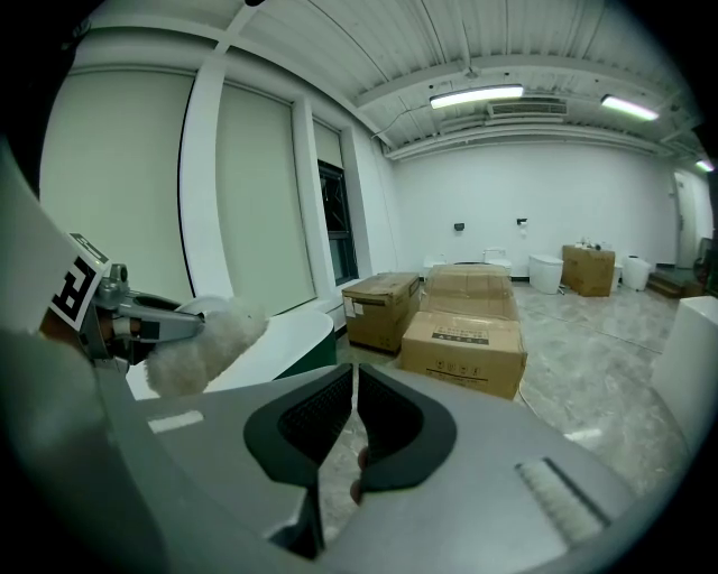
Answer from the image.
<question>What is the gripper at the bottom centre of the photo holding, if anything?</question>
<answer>It doesn't appear to be holding anything between its jaw tips.</answer>
<question>Does the tub at 281,342 fall at a range of less than 20 inches from the camera?</question>
<answer>No.</answer>
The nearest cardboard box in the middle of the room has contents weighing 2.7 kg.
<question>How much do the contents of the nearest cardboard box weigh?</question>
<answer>2.7 kg</answer>
<question>What's the straight distance from the tub at 281,342 over to the point at 214,265? Reply in plain English.</question>
<answer>About 23.1 inches apart.</answer>
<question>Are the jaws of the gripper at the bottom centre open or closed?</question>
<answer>They are nearly closed, with their tips together or almost touching.</answer>
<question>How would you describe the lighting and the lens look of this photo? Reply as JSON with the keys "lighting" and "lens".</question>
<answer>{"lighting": "bright indoor light from ceiling fixtures", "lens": "wide fisheye view with dark rounded corners"}</answer>
<question>Could you tell me how far apart the point at 441,177 and the point at 396,156 really are? Reply in plain English.</question>
<answer>Close to 32.9 inches.</answer>
<question>Need depth of the point at 290,159 from the camera. Reply in plain English.</question>
<answer>It's roughly 50.1 inches from the lens.</answer>
